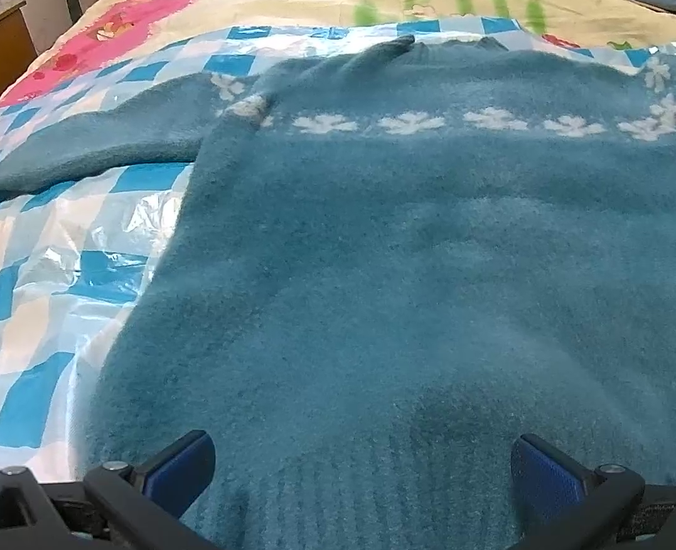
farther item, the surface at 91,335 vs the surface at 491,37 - The surface at 491,37
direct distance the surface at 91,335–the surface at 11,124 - 55.0 cm
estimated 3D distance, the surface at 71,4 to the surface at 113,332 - 246.3 cm
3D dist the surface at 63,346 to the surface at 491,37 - 53.5 cm
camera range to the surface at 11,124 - 55.4 cm
